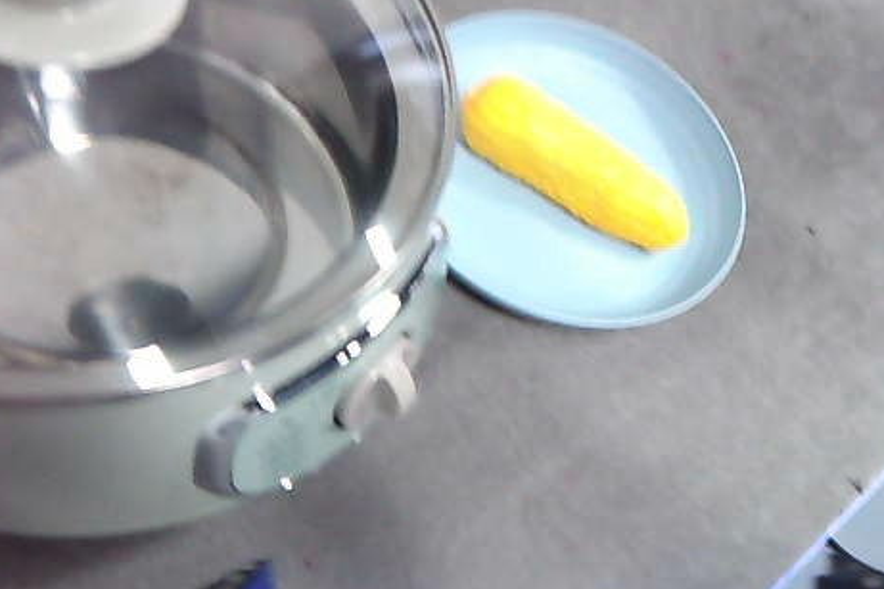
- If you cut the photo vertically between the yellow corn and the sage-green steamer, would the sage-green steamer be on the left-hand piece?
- Yes.
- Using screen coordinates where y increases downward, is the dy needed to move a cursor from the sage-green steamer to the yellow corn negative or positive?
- Negative.
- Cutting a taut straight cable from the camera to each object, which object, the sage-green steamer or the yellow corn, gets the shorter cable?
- The sage-green steamer.
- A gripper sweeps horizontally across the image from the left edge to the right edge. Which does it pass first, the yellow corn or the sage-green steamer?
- The sage-green steamer.
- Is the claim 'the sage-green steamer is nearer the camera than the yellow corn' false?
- No.
